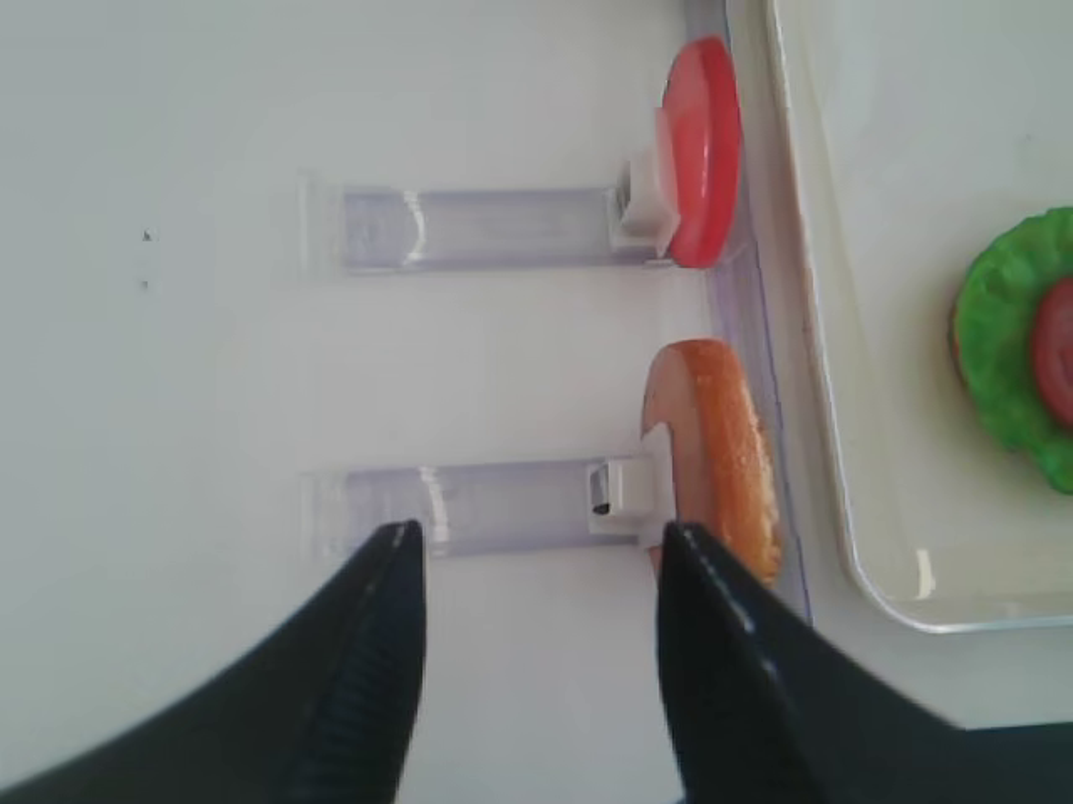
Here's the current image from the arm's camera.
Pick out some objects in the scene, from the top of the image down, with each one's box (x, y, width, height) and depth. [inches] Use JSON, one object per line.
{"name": "white tray", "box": [771, 0, 302, 631], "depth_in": 14.5}
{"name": "red toy tomato slice", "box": [662, 37, 79, 231], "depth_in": 11.0}
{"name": "green toy lettuce", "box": [951, 208, 122, 286], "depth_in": 12.8}

